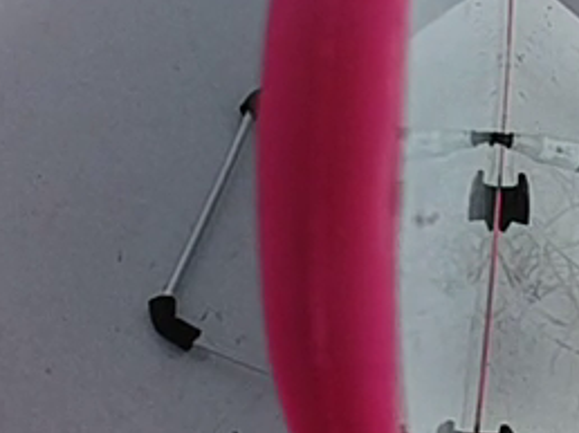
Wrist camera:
Relative to the camera, the whiteboard seen at (331, 171) sits at a depth of 4.3 centimeters.
From the viewpoint of this photo, the spot at (236, 122) is 39.8 centimeters away.
Along the camera's viewing axis, the spot at (14, 427) is 26.7 centimeters out.
From the look of it, the spot at (324, 167) is 4.3 centimeters from the camera.
The camera sees the spot at (21, 10) at a depth of 37.8 centimeters.
